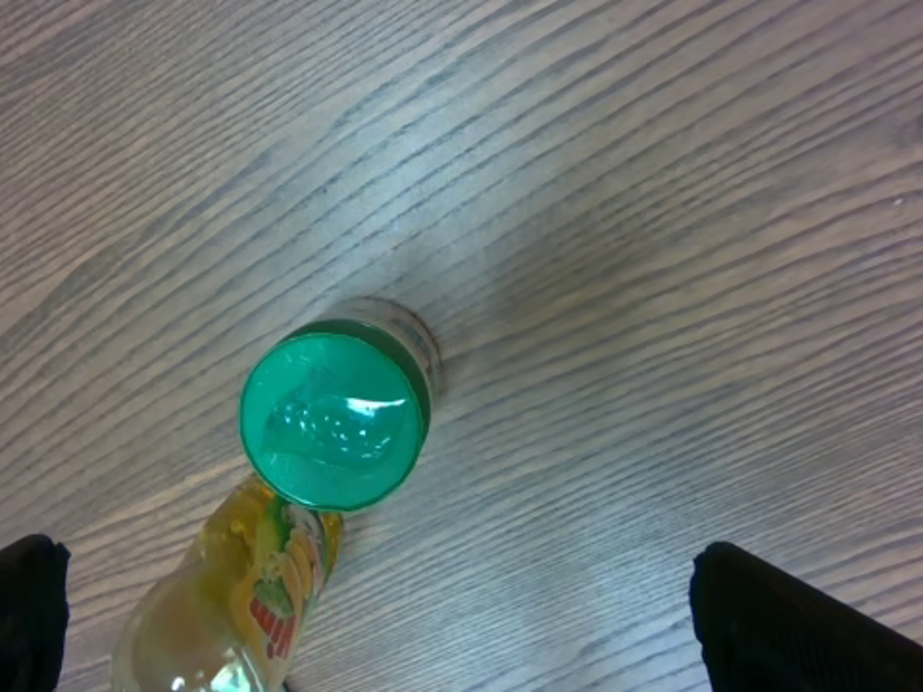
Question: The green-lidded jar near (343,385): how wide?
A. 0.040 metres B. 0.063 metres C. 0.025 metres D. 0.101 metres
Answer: B

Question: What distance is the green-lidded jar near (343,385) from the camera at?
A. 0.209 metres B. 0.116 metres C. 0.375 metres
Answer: A

